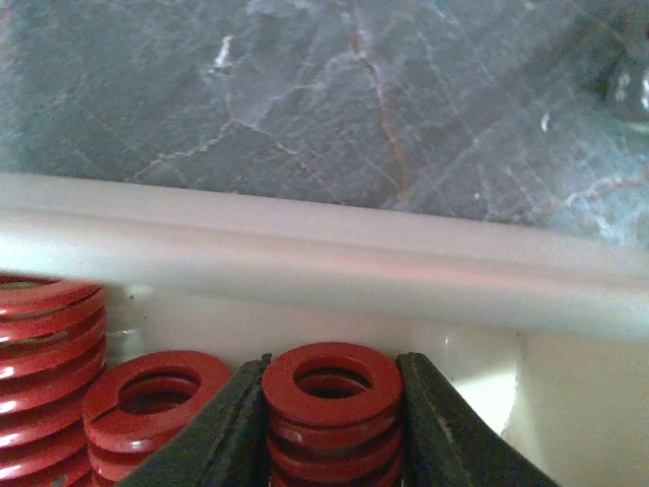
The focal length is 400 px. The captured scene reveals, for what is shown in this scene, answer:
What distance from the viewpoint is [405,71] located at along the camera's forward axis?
0.085m

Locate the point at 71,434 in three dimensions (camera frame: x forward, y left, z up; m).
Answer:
(0.083, 0.053, -0.041)

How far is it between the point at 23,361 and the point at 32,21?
0.073 m

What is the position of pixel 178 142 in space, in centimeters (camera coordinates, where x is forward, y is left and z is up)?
(9.1, 3.3, 2.3)

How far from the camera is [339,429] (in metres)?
0.071

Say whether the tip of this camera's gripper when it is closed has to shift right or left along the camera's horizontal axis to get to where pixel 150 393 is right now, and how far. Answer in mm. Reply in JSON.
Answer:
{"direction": "left", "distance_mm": 42}

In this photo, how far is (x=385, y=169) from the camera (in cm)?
9.1

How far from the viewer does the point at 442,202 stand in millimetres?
91

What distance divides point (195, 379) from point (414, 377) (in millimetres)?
53

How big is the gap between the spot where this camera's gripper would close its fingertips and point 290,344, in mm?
12

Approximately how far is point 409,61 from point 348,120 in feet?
0.059

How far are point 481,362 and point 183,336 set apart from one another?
0.249ft

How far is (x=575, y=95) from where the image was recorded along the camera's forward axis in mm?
85

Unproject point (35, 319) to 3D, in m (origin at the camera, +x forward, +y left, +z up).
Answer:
(0.077, 0.057, -0.015)

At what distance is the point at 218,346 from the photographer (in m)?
0.101

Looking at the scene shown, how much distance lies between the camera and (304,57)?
0.281 feet

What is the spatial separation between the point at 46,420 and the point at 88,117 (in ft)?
0.218

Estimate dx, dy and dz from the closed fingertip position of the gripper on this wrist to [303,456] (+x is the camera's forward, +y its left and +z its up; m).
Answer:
(-0.023, 0.004, -0.007)

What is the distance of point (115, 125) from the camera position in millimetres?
91

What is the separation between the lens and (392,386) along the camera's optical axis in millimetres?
79

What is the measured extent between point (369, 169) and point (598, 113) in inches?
2.02
